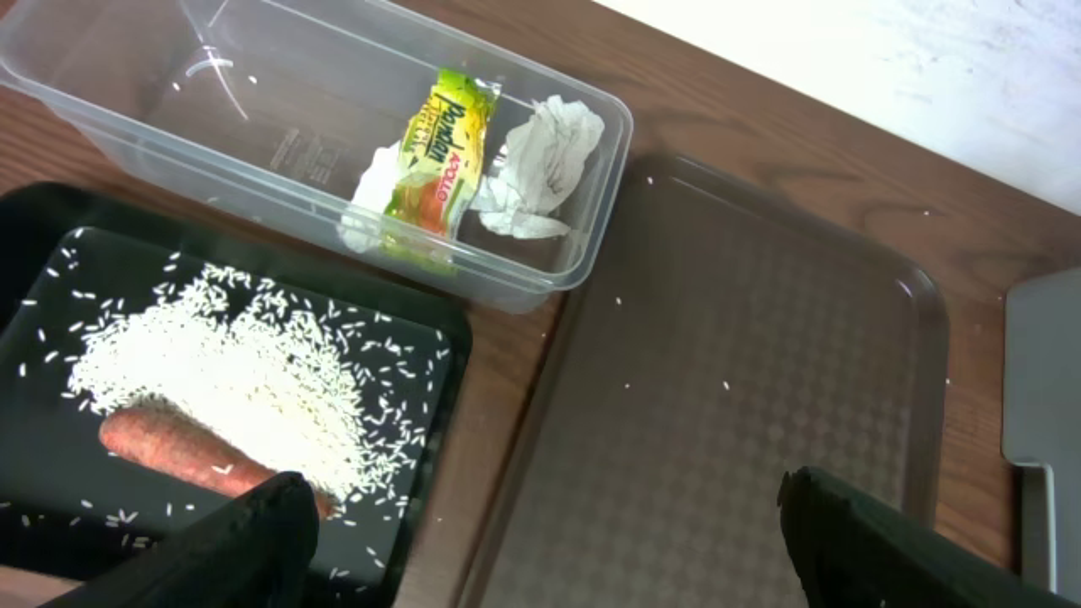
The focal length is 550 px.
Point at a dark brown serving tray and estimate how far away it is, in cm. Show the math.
Location: (745, 365)
Edge pixels: (544, 372), (933, 513)
Apparent size = √((933 - 544)² + (513 - 372)²) = 414 px
Actual size ≈ 30.5 cm
Depth = focal length · actual size / apparent size = 550 · 30.5 / 414 = 40.5 cm
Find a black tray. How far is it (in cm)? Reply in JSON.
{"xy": [58, 466], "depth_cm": 30.1}
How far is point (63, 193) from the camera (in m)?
0.32
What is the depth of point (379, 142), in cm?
39.7
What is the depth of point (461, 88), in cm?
34.6
